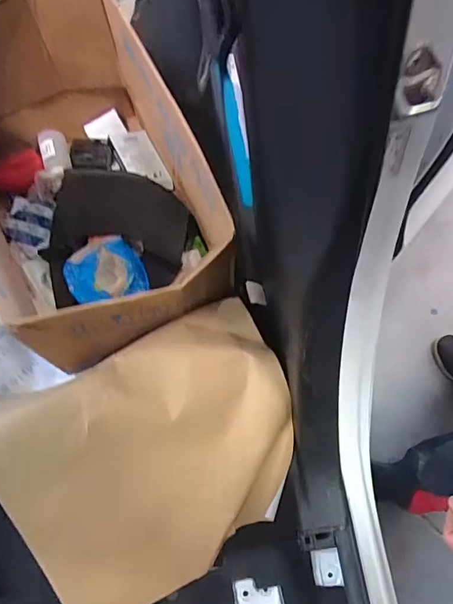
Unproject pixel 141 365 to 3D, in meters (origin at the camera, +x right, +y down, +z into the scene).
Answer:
(-0.117, 0.094, 0.638)

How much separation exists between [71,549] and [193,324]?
1.158 feet

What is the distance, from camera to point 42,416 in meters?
0.602

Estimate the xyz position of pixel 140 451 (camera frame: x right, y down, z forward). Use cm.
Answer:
(-12.0, 21.3, 61.6)

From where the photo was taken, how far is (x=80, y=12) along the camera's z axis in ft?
2.609

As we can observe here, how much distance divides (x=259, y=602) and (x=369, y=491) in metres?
0.301

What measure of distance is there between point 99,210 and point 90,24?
10.87 inches

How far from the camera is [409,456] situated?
959 mm

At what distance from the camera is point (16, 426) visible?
59.1 centimetres

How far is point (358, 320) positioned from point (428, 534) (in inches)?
28.98

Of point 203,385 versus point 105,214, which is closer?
point 203,385

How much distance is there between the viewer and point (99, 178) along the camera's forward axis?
0.913 meters

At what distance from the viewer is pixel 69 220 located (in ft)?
3.020

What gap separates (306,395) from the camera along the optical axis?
616mm

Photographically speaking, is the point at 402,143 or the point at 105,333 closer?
the point at 402,143

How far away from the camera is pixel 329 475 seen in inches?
26.64

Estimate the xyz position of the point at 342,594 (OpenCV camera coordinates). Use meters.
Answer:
(0.191, 0.483, 0.663)

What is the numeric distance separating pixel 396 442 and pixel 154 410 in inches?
32.03

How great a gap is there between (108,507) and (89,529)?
0.037m

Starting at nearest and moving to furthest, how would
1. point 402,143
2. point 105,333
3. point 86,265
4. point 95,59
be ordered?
point 402,143 < point 105,333 < point 86,265 < point 95,59

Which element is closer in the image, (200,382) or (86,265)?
(200,382)

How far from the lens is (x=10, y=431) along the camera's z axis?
588 mm

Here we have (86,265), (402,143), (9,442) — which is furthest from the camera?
(86,265)
